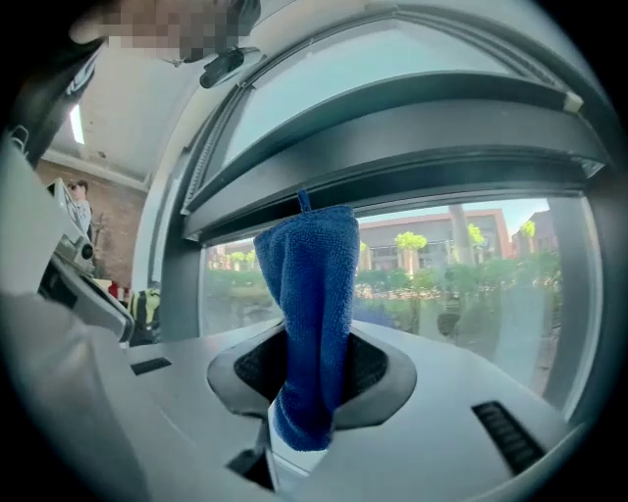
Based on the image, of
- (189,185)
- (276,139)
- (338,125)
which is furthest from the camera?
(189,185)

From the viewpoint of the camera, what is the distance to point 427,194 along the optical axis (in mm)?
135

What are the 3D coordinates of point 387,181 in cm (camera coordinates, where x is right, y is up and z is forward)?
(7.5, 7.0, 13.8)

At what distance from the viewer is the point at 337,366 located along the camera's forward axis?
0.07 metres

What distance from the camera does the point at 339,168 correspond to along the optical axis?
0.397 ft

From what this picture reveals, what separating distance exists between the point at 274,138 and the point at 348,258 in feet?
0.61

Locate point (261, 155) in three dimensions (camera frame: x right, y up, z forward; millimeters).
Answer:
(-76, 133, 185)

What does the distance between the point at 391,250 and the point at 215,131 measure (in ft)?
2.39

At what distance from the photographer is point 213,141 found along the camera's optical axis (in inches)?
16.72

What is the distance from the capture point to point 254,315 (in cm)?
29.5

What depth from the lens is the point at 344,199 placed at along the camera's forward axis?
0.567 feet

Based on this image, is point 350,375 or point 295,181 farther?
point 295,181

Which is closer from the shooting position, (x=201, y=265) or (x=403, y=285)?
(x=403, y=285)

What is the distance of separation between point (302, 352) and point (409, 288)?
15.5cm

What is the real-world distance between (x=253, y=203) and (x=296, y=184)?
0.07 meters

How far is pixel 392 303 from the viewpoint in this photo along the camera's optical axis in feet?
0.56

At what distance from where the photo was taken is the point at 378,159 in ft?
0.34

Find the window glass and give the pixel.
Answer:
(461, 276)

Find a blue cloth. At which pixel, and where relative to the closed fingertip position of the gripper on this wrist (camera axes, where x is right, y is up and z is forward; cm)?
(311, 324), offset (0.5, 1.3, -3.4)
